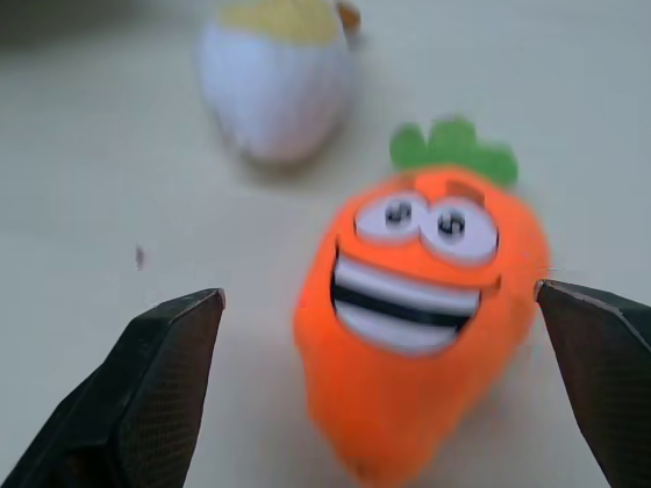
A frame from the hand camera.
Q1. Could you estimate how far the spot at (166, 318) is from the camera?
A1. 77 mm.

Q2. Need to know the nearer one: the spot at (435, 380) or the spot at (429, 127).
A2. The spot at (435, 380).

Q3. In this picture, how far from the camera is the spot at (471, 379)?
A3. 124 mm.

Q4. Is the spot at (396, 473) or is the spot at (422, 244) the farther one from the camera?
A4. The spot at (422, 244).

Q5. For this image, determine the depth of the spot at (479, 267).
A5. 133 mm.

